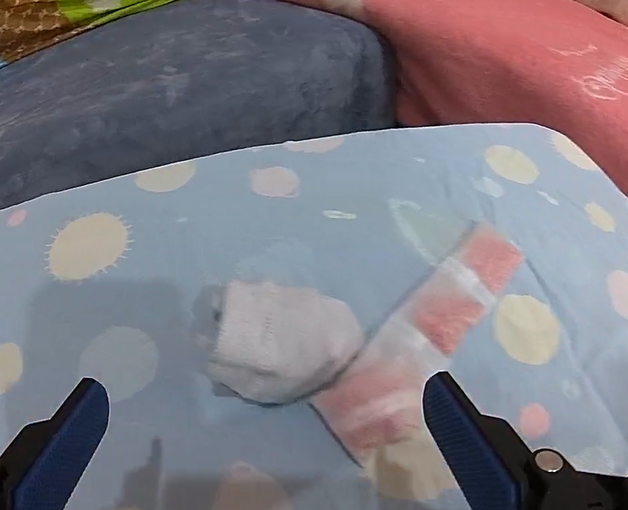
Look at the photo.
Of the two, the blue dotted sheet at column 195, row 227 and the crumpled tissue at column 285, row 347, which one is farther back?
Farther: the blue dotted sheet
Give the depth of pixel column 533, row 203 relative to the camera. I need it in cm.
Its depth is about 28.3 cm.
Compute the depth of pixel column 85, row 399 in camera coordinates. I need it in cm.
Roughly 9.0 cm.
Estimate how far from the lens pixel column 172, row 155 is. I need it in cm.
It's about 40.1 cm away.
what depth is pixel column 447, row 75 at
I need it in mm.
Maybe 490 mm.
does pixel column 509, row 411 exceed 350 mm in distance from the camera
No
